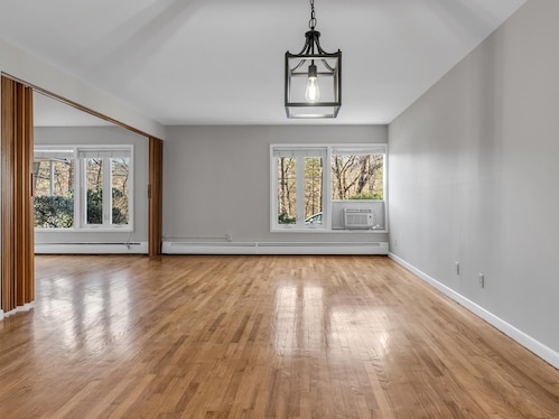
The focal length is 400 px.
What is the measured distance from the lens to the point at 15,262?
3969 mm

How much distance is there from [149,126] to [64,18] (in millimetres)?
3949

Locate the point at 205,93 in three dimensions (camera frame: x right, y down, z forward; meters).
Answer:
(-1.04, -1.65, 5.68)

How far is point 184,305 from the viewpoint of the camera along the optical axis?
412 centimetres

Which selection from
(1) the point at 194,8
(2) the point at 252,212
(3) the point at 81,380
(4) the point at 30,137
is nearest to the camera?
(3) the point at 81,380

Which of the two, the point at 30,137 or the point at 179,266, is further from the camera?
the point at 179,266

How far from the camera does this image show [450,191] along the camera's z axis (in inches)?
173

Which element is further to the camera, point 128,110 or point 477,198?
point 128,110

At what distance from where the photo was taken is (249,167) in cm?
796

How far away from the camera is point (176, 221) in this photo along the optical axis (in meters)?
8.06

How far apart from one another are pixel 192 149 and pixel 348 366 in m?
6.29

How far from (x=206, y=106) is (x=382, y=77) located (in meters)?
2.93

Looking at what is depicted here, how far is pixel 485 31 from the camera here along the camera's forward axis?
343 cm

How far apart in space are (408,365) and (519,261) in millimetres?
1274

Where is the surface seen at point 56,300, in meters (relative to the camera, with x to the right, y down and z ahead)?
(-2.39, 0.98, 4.41)

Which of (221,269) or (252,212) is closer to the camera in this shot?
(221,269)

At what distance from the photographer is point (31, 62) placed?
418 cm

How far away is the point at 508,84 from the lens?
3.16 meters

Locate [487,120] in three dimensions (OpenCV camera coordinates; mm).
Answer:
(1882, -804, 3514)

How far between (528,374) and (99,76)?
5246mm

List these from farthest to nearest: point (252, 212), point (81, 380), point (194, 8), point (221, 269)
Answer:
point (252, 212) → point (221, 269) → point (194, 8) → point (81, 380)

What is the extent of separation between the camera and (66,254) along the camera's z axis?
321 inches

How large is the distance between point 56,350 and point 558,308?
3427mm
